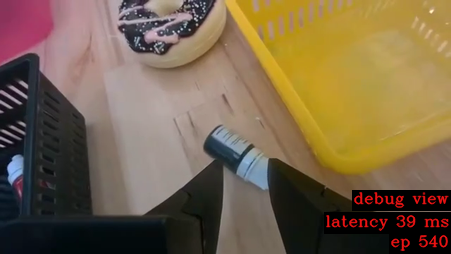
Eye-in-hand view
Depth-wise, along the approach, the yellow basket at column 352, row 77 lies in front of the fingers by four centimetres.
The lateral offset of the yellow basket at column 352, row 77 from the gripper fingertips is seven centimetres to the right.
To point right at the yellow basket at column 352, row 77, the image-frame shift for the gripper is up.
